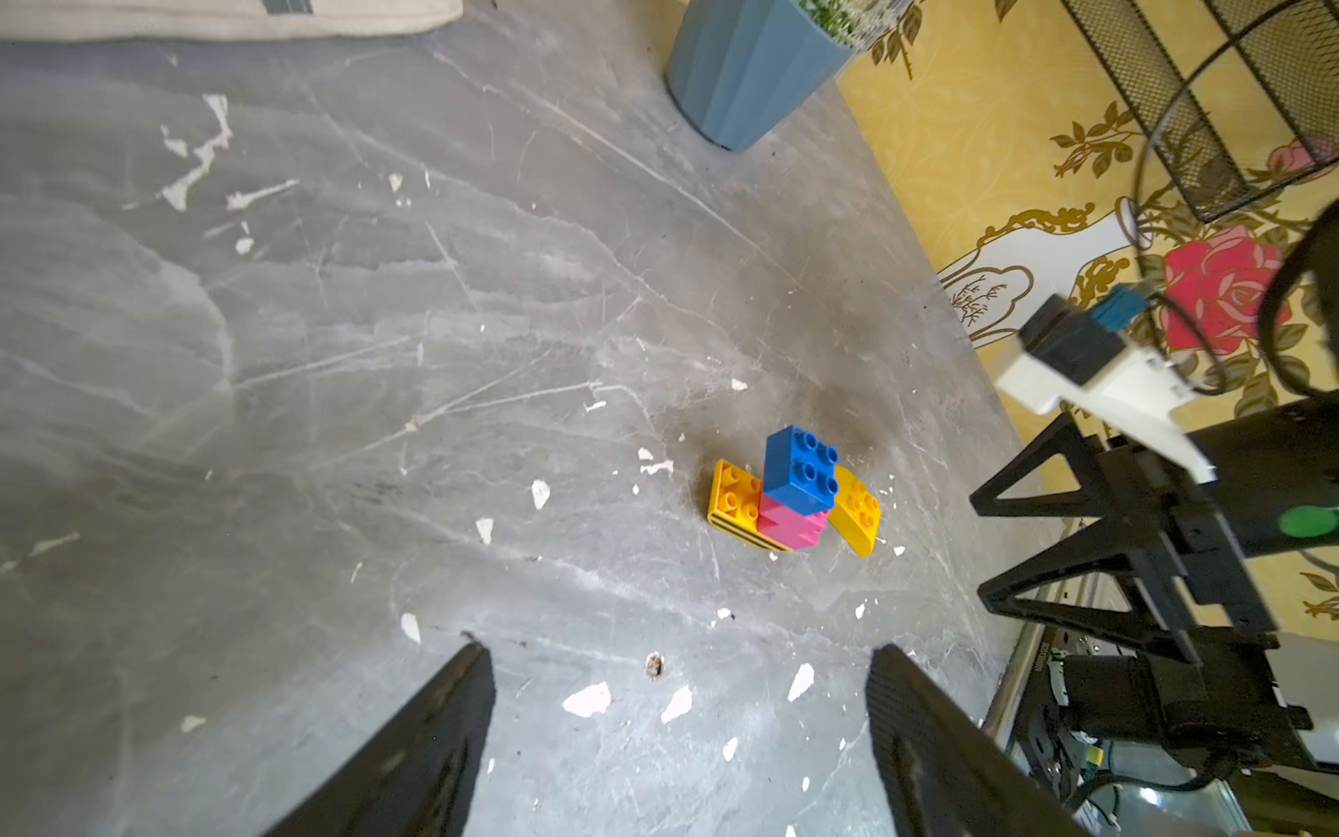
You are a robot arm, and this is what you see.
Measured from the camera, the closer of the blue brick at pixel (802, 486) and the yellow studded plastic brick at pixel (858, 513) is the blue brick.
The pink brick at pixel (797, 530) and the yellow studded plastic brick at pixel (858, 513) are 0.095 meters apart.
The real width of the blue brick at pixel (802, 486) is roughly 0.035 meters.
